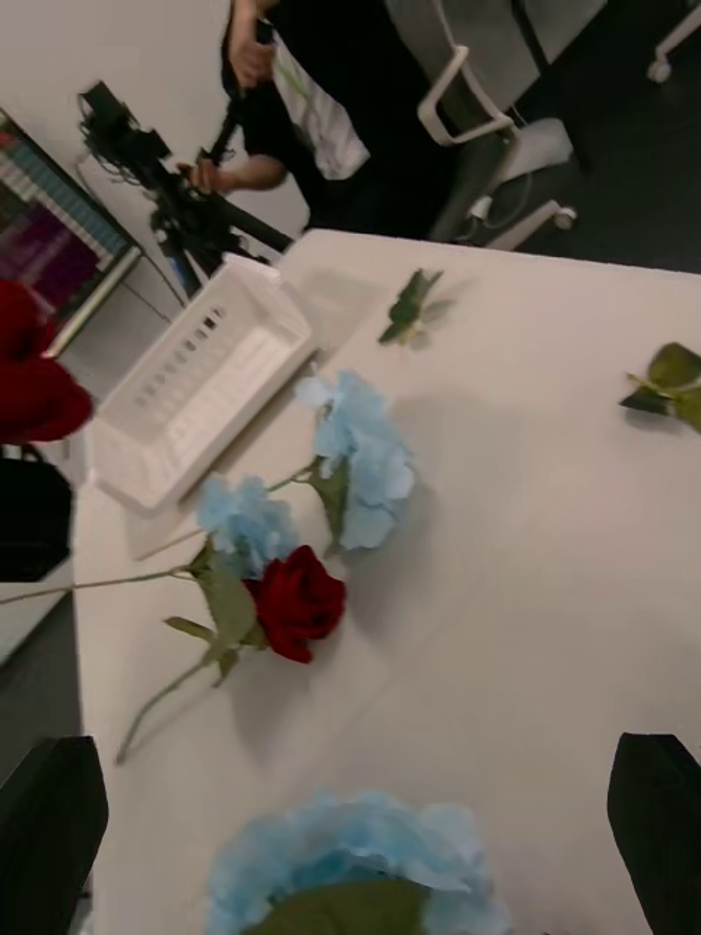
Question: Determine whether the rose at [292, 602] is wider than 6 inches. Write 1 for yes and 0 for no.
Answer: 0

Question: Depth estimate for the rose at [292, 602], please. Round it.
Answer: I'd estimate 18 inches.

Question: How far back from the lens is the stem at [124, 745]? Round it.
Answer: 23 inches.

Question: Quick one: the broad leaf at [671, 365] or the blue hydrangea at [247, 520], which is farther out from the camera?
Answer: Farther: the blue hydrangea

